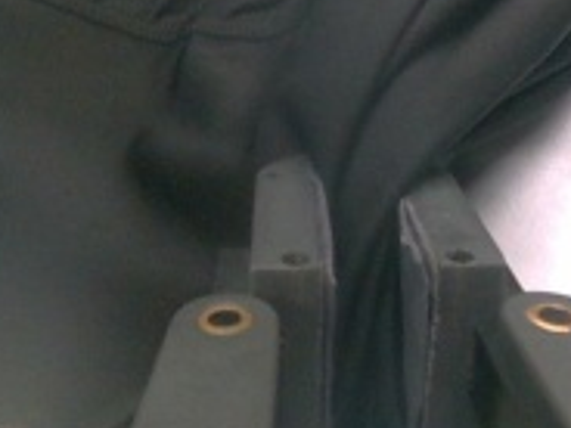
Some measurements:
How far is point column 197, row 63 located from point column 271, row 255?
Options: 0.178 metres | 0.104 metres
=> 0.104 metres
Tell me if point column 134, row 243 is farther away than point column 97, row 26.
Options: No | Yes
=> No
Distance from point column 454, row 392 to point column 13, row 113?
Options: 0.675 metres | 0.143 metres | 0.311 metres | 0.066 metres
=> 0.143 metres
